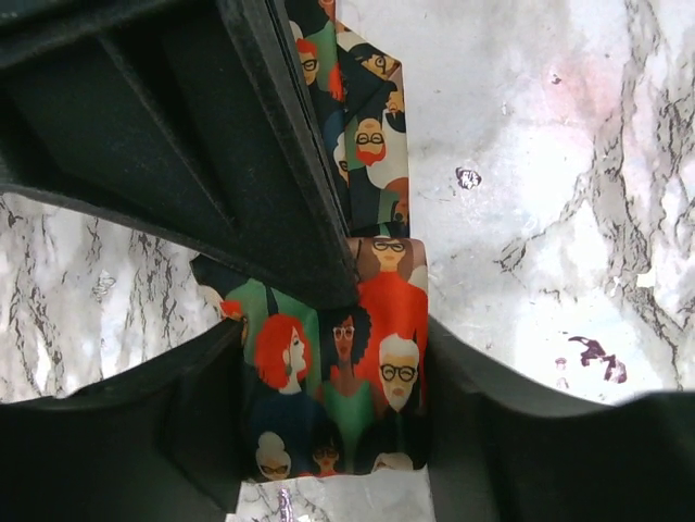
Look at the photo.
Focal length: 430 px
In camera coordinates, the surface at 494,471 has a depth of 6.1 centimeters.
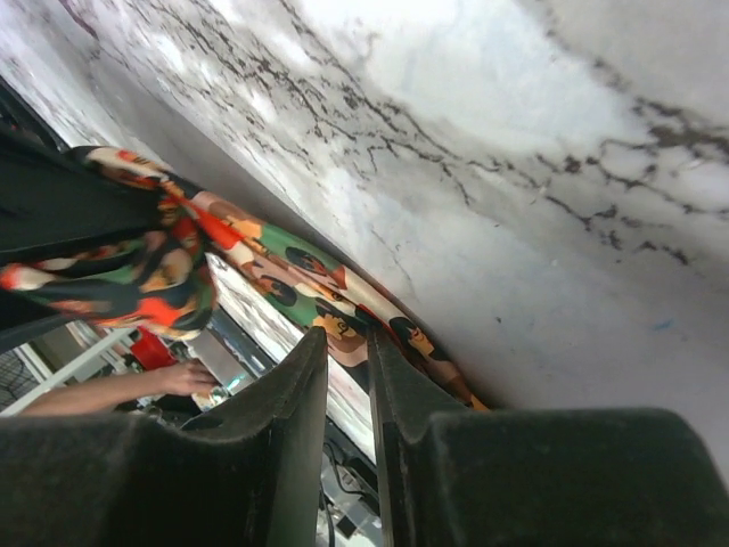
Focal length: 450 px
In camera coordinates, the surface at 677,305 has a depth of 6.6 centimeters.
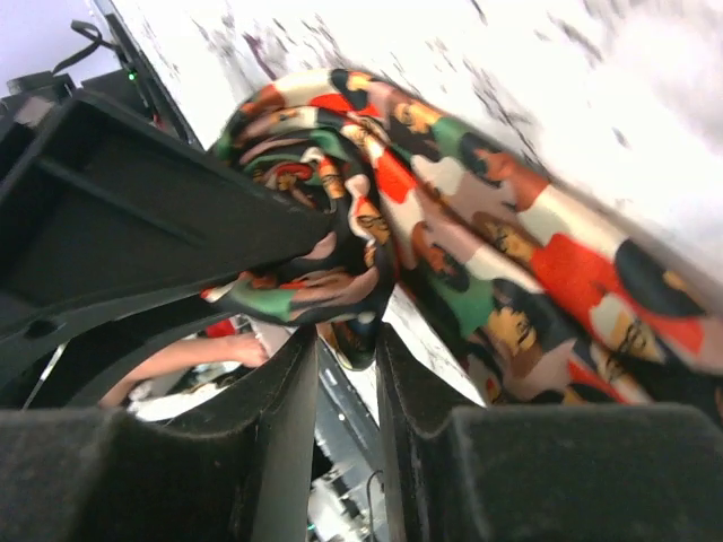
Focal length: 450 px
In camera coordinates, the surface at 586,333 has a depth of 8.3 centimeters.
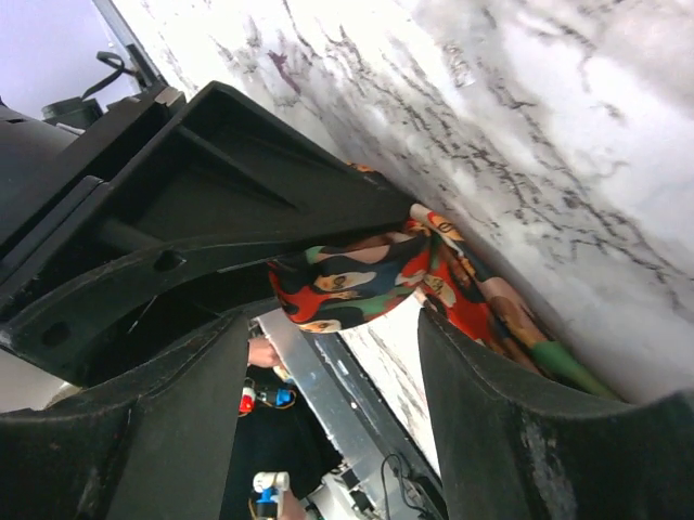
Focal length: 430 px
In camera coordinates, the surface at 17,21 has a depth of 62.0 centimeters.
